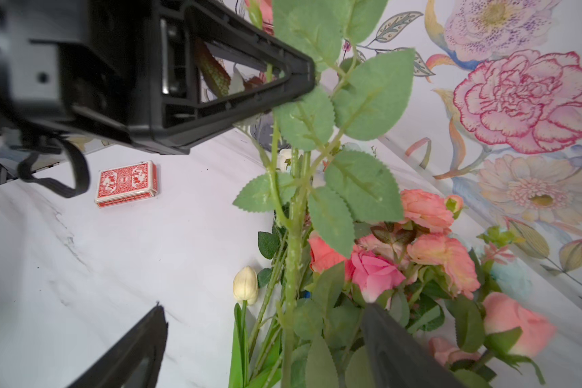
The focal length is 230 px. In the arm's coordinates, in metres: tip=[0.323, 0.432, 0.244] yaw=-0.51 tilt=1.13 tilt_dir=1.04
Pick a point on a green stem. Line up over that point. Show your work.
Green stem: pixel (489, 354)
Going straight down, the gripper lands at: (257, 361)
Offset right in the picture: about 0.238 m
Offset up in the picture: about 0.006 m
Picture right, in the arm's axes = (cos(yaw), sin(yaw)) = (cos(-0.51), sin(-0.51)) = (0.873, -0.488)
Picture up, in the arm's axes = (-sin(yaw), cos(yaw)) = (0.488, 0.873)
Move = offset right * picture right + offset up * picture up = 0.238 * (0.873, -0.488) + 0.006 * (0.488, 0.873) = (0.211, -0.111) m
Goal = tip + move = (0.323, 0.432) + (0.211, -0.111) = (0.534, 0.321) m
Length of the move = sqrt(0.211^2 + (-0.111)^2) = 0.238 m
Lined up before moving (within 0.02 m)? 0.238 >= 0.02, so no
